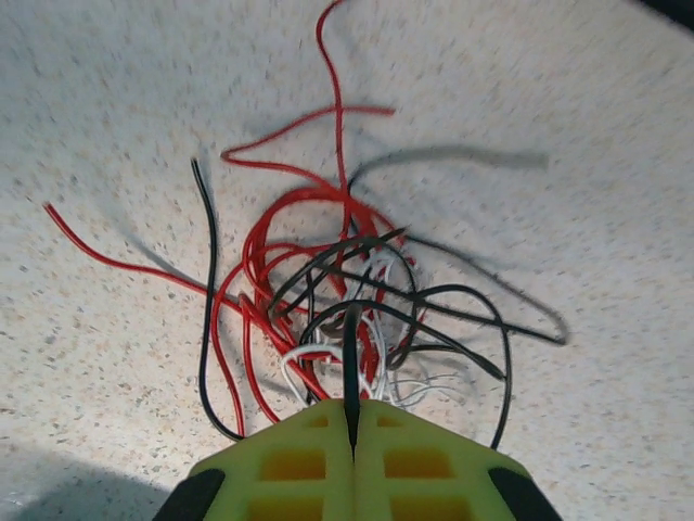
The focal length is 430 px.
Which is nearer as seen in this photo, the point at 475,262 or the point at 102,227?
the point at 102,227

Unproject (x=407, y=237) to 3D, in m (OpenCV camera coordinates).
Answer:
(0.035, -0.016, 0.251)

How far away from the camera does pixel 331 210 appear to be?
0.802 feet

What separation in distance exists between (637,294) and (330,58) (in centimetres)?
24.6

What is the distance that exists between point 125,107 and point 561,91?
0.267 meters

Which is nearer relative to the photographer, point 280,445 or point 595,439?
point 280,445

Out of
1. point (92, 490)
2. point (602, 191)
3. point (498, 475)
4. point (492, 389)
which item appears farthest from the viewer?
point (602, 191)

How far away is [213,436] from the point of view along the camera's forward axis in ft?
0.737

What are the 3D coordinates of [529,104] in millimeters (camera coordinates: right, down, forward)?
(117, -103, 272)

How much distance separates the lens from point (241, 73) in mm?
242

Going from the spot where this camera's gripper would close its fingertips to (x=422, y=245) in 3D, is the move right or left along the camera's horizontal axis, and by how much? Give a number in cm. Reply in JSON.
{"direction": "right", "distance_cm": 4.2}

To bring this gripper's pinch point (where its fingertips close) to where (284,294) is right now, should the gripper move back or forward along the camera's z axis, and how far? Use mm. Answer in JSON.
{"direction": "forward", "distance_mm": 141}

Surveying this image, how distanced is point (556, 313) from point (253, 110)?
220mm

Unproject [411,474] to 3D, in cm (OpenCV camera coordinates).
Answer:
(1.1, 3.6, 7.2)

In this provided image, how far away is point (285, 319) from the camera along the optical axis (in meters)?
0.231

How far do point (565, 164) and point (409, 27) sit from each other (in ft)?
0.433

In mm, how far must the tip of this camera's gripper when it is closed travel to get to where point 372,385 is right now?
149

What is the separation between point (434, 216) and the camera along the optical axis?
0.836ft

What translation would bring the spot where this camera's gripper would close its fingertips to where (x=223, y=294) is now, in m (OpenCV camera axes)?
(-0.069, -0.019, 0.136)

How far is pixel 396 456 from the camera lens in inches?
2.79

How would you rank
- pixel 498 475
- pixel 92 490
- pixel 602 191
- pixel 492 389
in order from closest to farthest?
pixel 498 475 → pixel 92 490 → pixel 492 389 → pixel 602 191

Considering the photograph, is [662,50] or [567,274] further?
[662,50]

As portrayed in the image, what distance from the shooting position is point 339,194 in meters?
0.241

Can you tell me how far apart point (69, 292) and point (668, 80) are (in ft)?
1.311

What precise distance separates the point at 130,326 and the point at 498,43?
27.9 centimetres

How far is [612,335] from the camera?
0.880ft

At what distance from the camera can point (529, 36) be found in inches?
10.86
